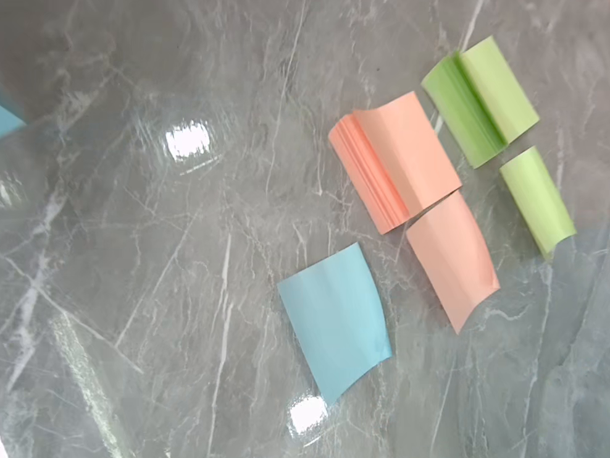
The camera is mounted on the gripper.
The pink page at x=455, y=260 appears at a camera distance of 31.4 centimetres.
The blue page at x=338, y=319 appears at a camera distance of 27.0 centimetres.
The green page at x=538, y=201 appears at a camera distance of 33.6 centimetres.
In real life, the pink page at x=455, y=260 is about 7.7 centimetres long.
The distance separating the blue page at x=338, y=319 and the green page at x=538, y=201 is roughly 19.0 centimetres.
